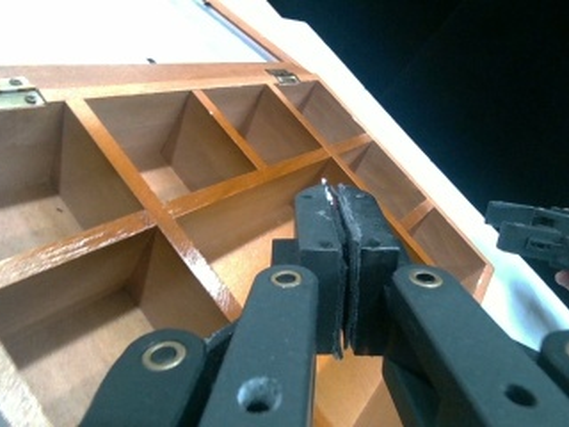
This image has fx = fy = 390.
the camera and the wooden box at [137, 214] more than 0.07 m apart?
yes

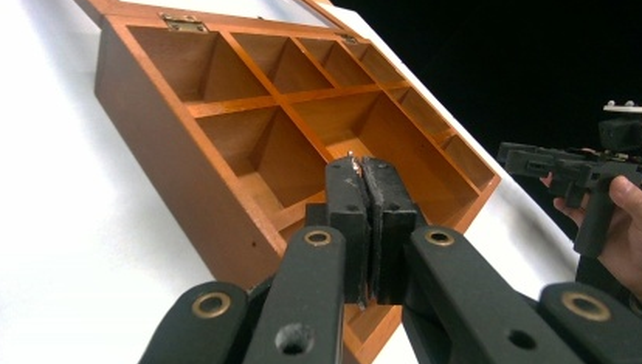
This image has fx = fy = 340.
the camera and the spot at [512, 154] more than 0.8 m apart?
no

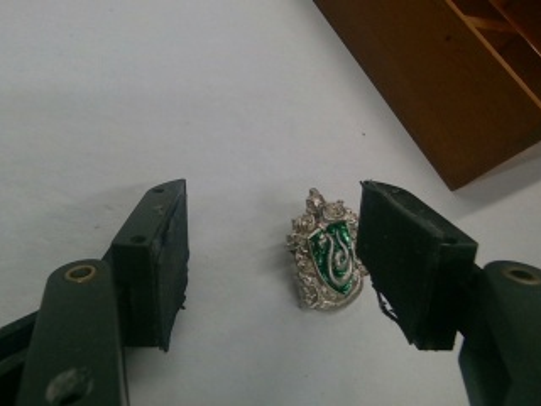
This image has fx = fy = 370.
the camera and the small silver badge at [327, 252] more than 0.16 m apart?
no

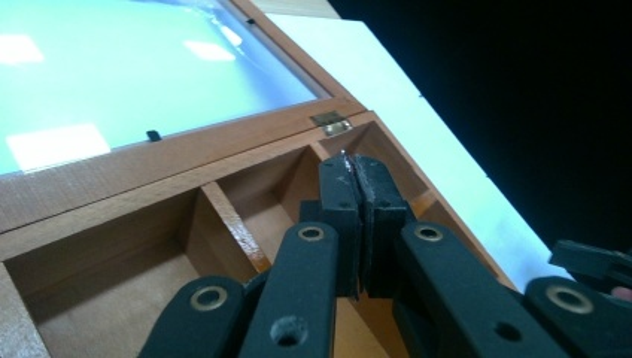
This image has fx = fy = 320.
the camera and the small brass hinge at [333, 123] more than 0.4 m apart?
no

